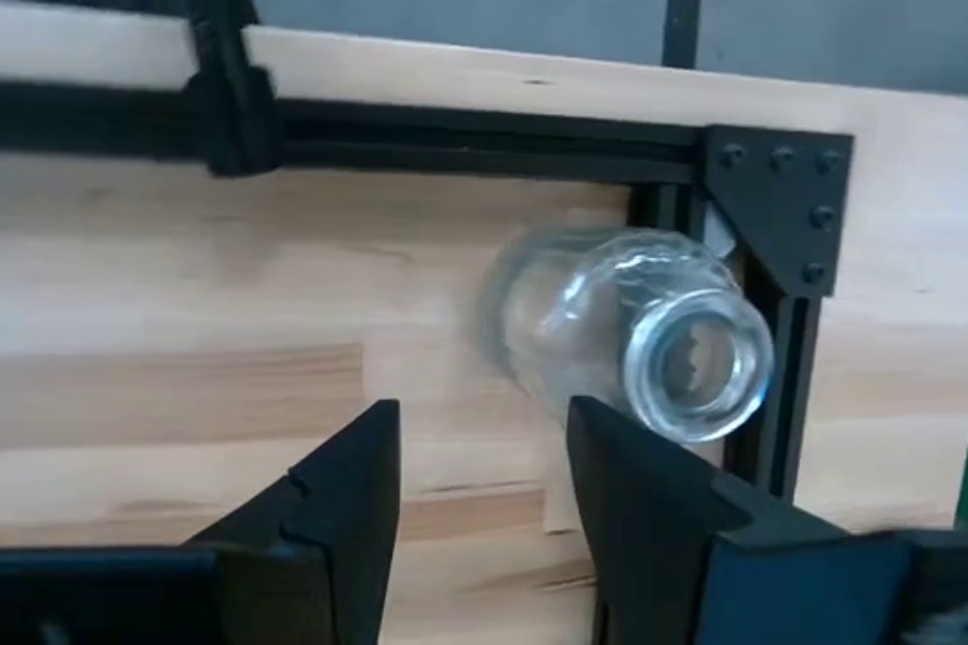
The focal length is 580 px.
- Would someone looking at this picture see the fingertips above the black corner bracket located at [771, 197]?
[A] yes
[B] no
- [B]
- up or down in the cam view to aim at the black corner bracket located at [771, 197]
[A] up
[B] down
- [A]
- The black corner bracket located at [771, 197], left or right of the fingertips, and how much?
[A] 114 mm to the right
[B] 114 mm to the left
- [A]
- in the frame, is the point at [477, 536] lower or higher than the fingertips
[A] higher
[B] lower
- [B]
